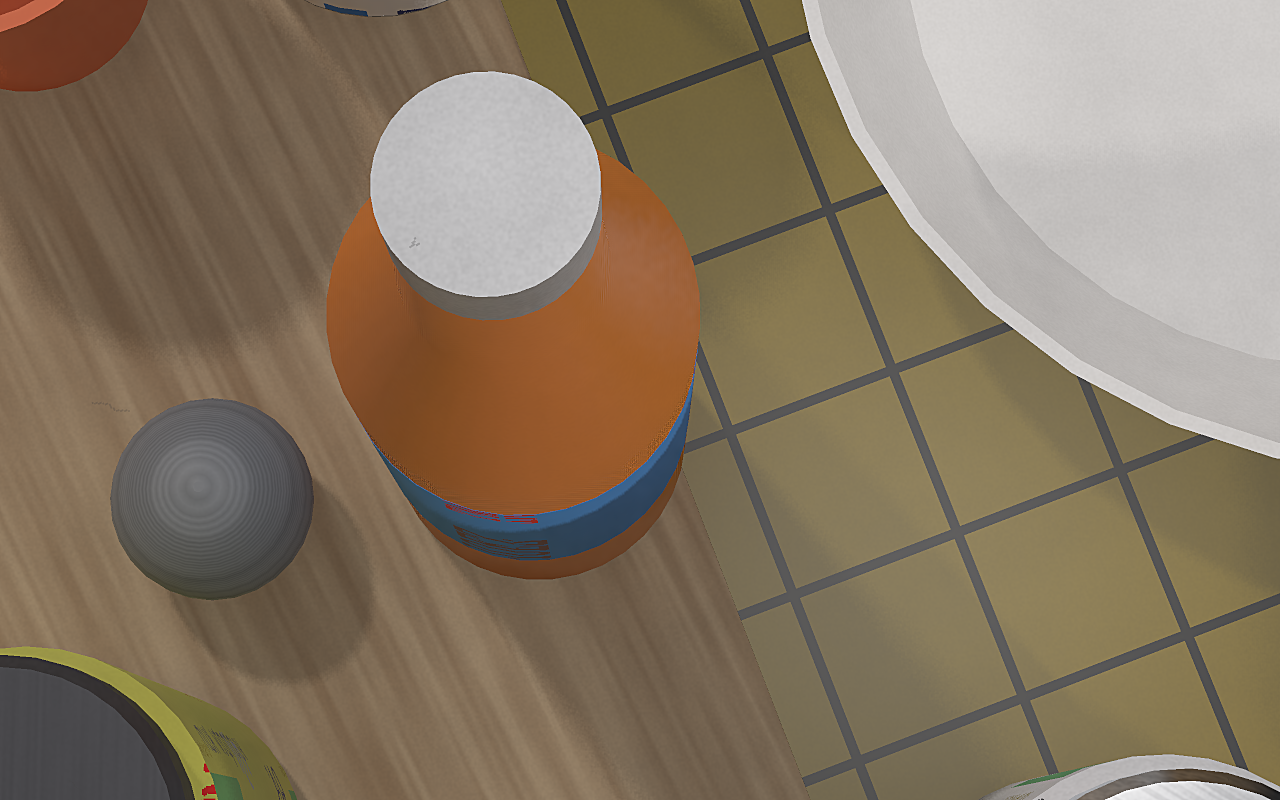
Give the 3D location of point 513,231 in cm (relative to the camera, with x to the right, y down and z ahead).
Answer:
(-1.6, -2.2, 39.4)

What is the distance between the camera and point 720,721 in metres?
0.615

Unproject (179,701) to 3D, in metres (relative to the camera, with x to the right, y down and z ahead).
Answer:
(-0.078, 0.051, 0.518)

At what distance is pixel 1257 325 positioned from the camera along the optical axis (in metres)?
0.623

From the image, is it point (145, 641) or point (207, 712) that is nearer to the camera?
point (207, 712)

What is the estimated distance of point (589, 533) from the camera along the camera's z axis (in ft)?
1.814

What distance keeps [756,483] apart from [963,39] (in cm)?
10.2

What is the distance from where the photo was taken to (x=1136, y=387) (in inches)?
22.85

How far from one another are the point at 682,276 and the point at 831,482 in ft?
0.490

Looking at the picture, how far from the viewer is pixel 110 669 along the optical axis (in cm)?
48.8

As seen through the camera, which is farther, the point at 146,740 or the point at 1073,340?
the point at 1073,340

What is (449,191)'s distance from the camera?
395mm

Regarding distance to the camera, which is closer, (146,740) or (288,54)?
(146,740)

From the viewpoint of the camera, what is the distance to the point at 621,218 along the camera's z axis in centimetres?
46.0

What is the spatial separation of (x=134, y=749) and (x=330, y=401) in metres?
0.168

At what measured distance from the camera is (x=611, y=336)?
0.454 meters

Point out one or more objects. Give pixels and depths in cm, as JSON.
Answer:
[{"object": "bottle", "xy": [516, 329], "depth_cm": 42.0}]

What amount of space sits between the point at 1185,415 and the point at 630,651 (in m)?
0.122
